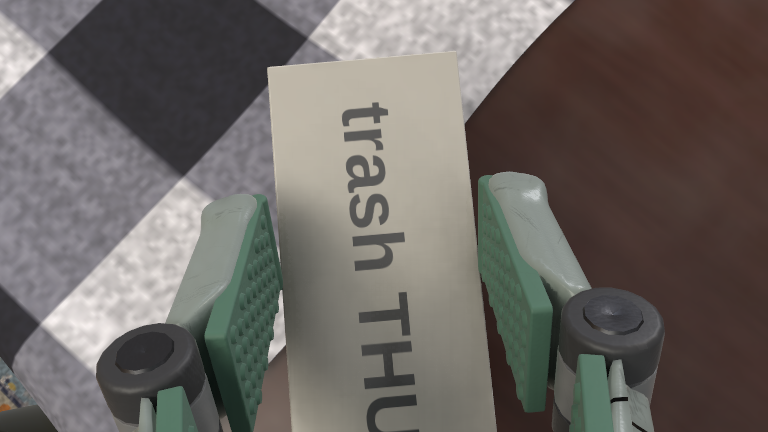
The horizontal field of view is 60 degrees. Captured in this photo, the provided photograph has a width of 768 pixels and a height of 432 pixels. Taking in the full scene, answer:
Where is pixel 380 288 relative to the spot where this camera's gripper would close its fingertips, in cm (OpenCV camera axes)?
(0.0, 0.6, 1.5)

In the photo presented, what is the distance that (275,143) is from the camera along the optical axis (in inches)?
6.12

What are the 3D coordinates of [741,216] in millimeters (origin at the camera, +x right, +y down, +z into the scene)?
(110, 0, 206)

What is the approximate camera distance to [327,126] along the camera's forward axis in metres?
0.16

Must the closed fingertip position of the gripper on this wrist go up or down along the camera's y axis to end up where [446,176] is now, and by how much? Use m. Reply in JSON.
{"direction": "up", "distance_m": 0.020}

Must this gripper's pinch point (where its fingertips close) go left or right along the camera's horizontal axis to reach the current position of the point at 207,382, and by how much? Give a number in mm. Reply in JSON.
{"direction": "left", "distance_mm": 27}

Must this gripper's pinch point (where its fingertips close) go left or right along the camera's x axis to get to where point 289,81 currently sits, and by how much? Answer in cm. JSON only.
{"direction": "left", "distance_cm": 2.1}

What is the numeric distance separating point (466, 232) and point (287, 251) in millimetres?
41

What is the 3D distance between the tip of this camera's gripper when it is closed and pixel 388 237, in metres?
0.02

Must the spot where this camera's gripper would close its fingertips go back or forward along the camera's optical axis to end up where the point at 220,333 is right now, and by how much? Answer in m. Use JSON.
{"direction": "back", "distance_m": 0.031}

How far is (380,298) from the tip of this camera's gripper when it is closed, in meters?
0.02

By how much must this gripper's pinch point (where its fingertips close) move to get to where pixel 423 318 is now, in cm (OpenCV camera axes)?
(1.0, 1.2, 1.4)

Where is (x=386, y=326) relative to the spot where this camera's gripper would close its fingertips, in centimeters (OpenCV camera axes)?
(0.2, 1.4, 1.4)

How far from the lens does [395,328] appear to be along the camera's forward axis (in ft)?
0.49

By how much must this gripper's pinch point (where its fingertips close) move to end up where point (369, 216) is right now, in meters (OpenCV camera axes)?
(-0.002, -0.011, 0.017)

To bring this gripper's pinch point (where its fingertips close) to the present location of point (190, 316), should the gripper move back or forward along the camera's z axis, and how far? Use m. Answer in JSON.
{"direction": "back", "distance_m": 0.028}

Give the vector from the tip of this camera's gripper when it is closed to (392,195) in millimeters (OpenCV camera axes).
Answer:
(3, -15, 18)

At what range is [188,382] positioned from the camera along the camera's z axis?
3.92 inches

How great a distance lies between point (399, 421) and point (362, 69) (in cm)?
8.1

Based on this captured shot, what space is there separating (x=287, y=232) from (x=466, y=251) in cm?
4.1
